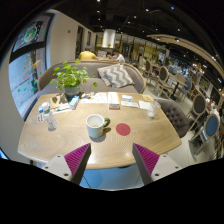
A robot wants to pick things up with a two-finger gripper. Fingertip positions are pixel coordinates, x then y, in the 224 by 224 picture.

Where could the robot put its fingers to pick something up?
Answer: [[41, 111], [50, 106]]

